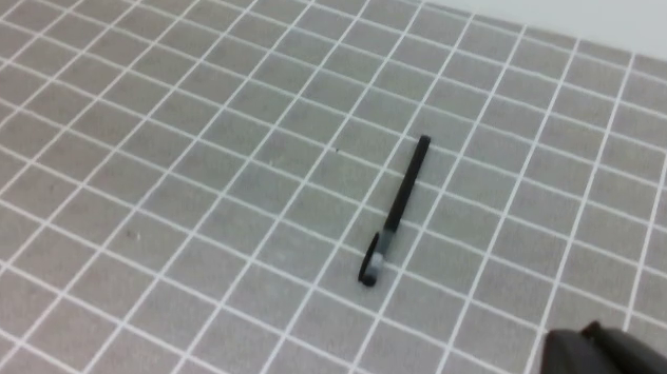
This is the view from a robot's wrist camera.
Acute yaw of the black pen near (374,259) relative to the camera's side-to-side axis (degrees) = 68
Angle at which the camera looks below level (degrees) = 53
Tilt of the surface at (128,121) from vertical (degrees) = 90
